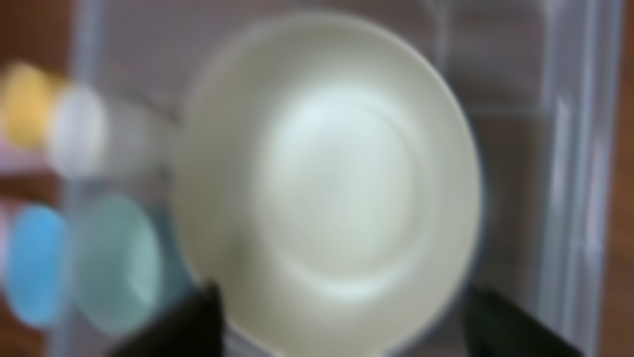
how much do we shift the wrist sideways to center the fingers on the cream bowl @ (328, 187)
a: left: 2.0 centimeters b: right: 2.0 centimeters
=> a: left: 2.0 centimeters
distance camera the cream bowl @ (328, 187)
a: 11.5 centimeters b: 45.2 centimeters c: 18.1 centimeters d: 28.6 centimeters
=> d: 28.6 centimeters
